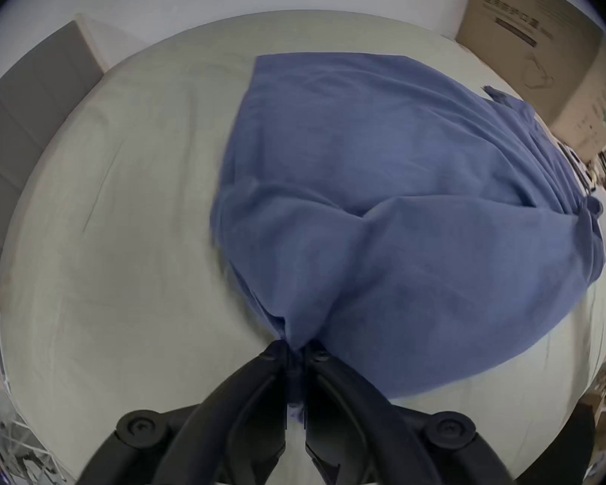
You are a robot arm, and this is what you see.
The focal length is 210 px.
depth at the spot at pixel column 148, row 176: 14.4cm
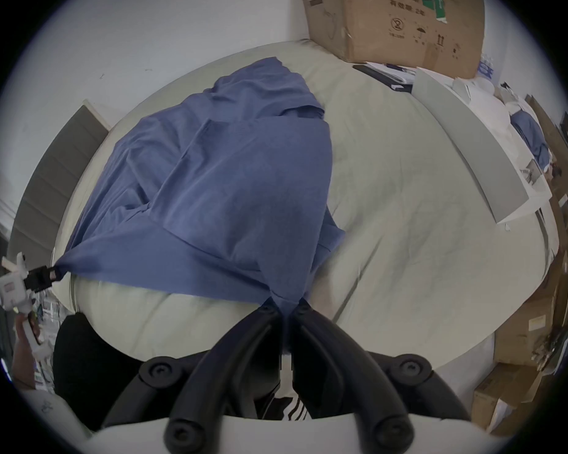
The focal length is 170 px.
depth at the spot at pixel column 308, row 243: 12.6cm
